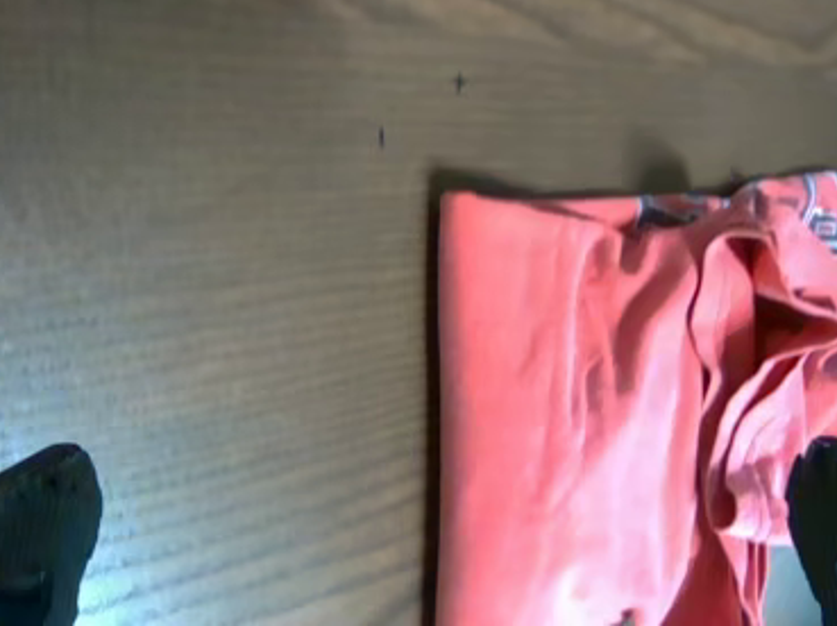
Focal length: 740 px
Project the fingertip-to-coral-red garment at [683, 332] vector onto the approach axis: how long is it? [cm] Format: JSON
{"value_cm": 16.7}
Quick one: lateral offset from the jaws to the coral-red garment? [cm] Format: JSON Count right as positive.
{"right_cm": 9.3}
